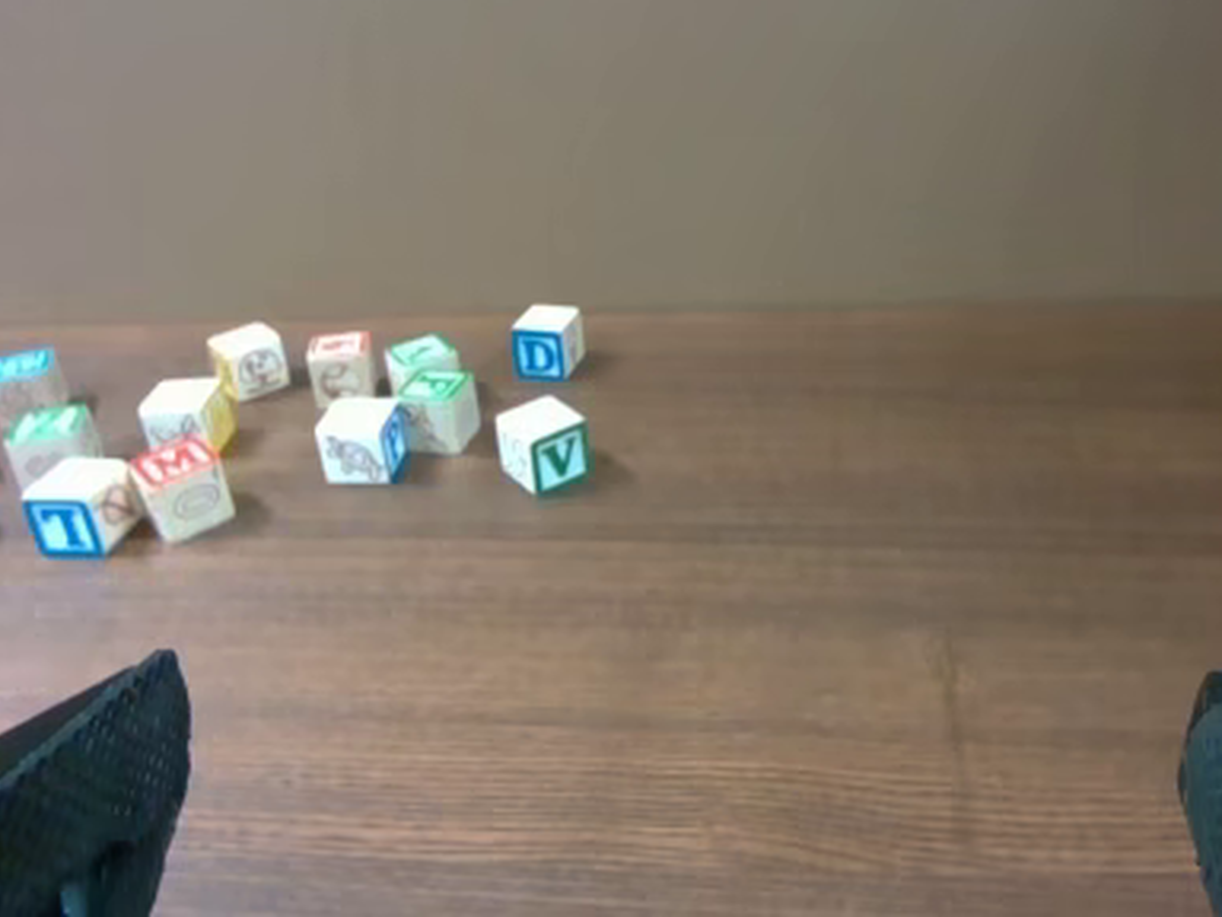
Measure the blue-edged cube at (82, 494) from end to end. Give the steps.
Real size ≈ 4.1 cm
Edge pixels: (82, 456), (82, 555)
Size in the image = 555 − 456 = 99 px
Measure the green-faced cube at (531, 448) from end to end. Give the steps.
Real size ≈ 4.0 cm
Edge pixels: (500, 457), (586, 435)
Size in the image = √((586 − 500)² + (457 − 435)²) = 89 px
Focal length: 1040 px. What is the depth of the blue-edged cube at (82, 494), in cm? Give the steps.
Depth = focal length × real size ÷ size in the image = 1040 × 4.1 ÷ 99 = 43.1 cm
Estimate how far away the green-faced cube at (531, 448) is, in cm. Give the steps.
Depth = focal length × real size ÷ size in the image = 1040 × 4.0 ÷ 89 = 46.7 cm
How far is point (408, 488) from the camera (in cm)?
46.7
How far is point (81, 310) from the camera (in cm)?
65.7
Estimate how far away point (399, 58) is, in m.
0.576
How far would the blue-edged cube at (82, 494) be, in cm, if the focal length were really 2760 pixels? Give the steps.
Depth = focal length × real size ÷ size in the image = 2760 × 4.1 ÷ 99 = 114.3 cm
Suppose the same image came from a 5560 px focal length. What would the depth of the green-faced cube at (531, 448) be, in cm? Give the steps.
Depth = focal length × real size ÷ size in the image = 5560 × 4.0 ÷ 89 = 249.9 cm
